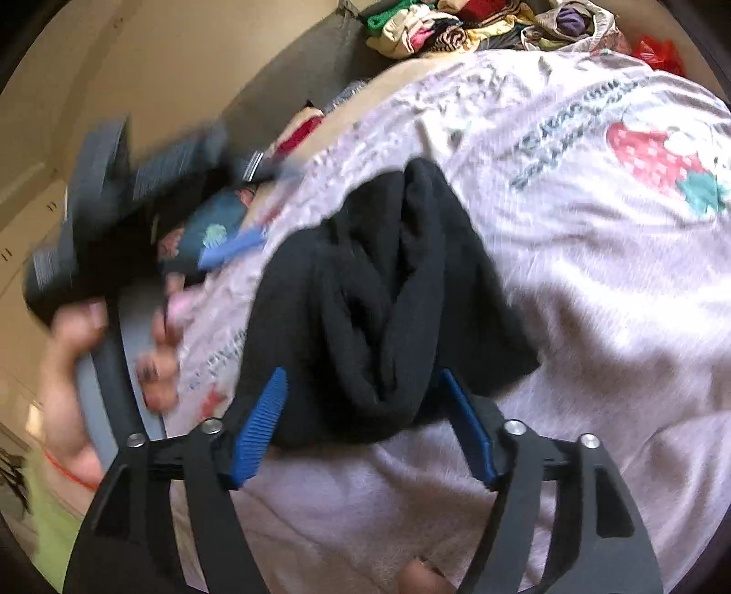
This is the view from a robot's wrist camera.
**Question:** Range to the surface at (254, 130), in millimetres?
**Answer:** About 1644 millimetres

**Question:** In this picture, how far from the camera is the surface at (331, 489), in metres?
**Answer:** About 0.160 metres

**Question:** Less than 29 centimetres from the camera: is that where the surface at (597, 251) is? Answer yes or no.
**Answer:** Yes

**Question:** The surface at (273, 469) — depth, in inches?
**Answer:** About 8.0 inches

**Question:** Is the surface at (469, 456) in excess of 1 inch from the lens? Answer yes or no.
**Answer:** Yes

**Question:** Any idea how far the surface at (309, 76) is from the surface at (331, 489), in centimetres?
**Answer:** About 207.6 centimetres

